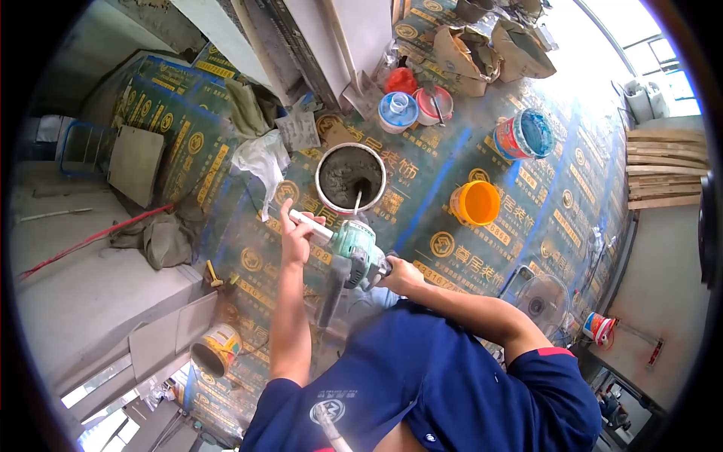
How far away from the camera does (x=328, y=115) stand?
1.293 meters

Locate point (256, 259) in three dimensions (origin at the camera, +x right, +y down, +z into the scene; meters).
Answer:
(-0.685, 0.179, 1.349)

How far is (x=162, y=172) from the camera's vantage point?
1.190 metres

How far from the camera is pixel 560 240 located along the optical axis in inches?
54.46

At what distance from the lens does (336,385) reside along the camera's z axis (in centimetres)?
27.1

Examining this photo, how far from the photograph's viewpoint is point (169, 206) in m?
1.249

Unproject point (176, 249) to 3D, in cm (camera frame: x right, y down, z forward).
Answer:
(-129.2, 12.6, 120.1)

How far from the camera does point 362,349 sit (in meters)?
0.355

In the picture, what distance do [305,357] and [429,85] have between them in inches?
52.44

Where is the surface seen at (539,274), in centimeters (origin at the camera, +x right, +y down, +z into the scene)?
(138.1, 34.6, 142.6)

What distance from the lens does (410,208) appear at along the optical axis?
52.73 inches

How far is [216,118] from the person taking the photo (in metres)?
1.223

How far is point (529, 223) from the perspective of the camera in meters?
1.375

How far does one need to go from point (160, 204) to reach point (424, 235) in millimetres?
1903

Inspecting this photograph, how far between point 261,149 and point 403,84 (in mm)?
926

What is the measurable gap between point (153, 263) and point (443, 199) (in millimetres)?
1909

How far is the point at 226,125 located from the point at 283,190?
64.0cm

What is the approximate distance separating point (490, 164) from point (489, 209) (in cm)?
36.7
